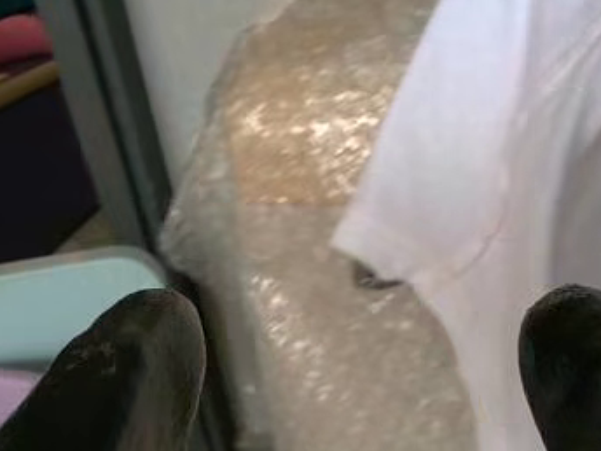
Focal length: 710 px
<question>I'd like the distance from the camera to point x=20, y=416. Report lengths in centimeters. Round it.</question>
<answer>about 7 centimeters</answer>
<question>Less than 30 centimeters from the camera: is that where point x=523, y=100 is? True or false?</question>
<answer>true</answer>
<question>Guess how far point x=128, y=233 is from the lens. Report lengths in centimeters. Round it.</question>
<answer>about 93 centimeters</answer>
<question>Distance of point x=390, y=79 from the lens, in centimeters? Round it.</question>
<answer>about 26 centimeters</answer>
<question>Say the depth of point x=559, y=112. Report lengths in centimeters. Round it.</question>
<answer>about 23 centimeters</answer>
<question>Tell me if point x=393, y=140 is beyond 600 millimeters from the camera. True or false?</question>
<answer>false</answer>
